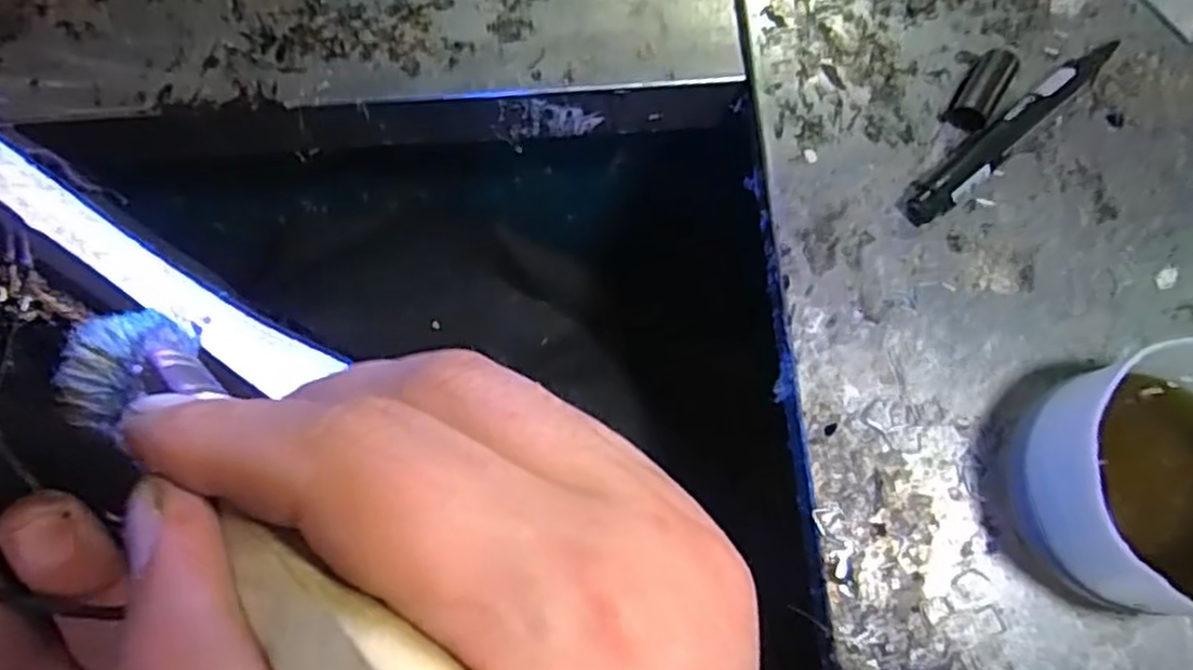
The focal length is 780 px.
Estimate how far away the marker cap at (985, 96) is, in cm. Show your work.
Edge pixels: (1005, 49), (959, 129)
Real size parallel to the image plane ≈ 4.2 cm
Size in pixels = √((1005 - 959)² + (129 - 49)²) = 92 px
Depth = focal length × real size / size in pixels = 780 × 4.2 / 92 = 35.6 cm
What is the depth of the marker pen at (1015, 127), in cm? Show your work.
Edge pixels: (917, 225), (1114, 39)
Real size parallel to the image plane ≈ 11.9 cm
Size in pixels = √((1114 - 917)² + (225 - 39)²) = 271 px
Depth = focal length × real size / size in pixels = 780 × 11.9 / 271 = 34.3 cm
